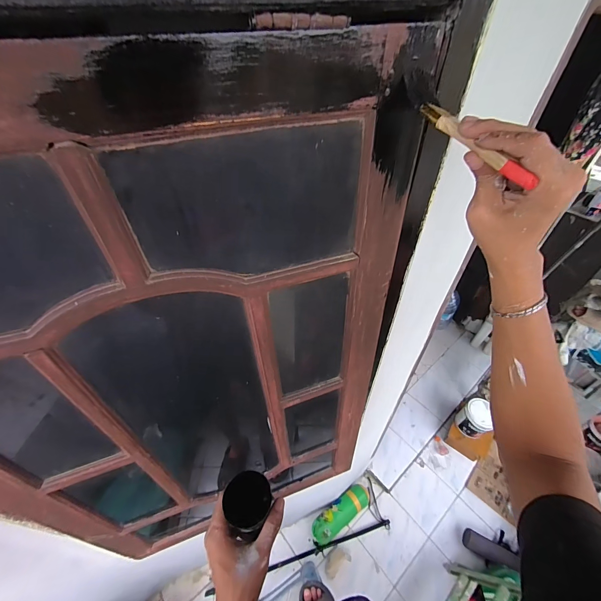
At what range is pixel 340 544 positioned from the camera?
1.499m

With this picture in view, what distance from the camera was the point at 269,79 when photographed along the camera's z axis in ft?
0.846

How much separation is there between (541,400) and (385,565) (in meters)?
1.627

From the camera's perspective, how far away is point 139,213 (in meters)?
0.296

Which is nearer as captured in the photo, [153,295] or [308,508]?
[153,295]

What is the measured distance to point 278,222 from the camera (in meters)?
0.354

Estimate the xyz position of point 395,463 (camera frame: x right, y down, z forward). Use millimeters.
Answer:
(563, 963, 1754)

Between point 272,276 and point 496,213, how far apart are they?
0.254 meters

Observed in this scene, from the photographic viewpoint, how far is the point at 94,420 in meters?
0.439

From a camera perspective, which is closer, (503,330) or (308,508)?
(503,330)

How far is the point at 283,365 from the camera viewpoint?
2087 mm

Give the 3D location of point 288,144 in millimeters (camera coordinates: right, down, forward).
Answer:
(-12, -160, 304)

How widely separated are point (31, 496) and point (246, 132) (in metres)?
0.685

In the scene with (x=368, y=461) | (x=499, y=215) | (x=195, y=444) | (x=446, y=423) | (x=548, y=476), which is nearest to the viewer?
(x=499, y=215)

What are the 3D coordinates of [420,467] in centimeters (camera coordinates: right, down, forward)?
(71.1, 98.5, 175.1)

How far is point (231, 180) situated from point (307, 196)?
8.8 cm

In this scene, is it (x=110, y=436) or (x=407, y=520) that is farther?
(x=407, y=520)

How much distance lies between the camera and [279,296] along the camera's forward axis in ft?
6.097

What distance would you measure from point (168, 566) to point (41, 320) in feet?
5.109

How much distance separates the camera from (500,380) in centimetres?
32.8

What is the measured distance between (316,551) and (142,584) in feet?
2.527

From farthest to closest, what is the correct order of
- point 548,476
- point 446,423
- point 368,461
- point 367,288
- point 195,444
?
point 446,423
point 368,461
point 195,444
point 367,288
point 548,476

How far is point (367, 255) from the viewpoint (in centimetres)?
42.6
